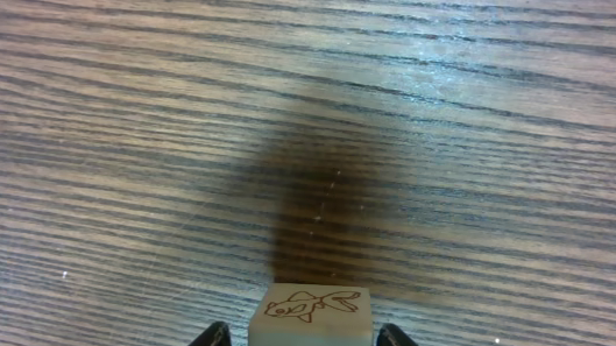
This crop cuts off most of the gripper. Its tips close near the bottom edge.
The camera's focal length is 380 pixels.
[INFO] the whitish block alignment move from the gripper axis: Right: 0.003 m; up: 0.006 m
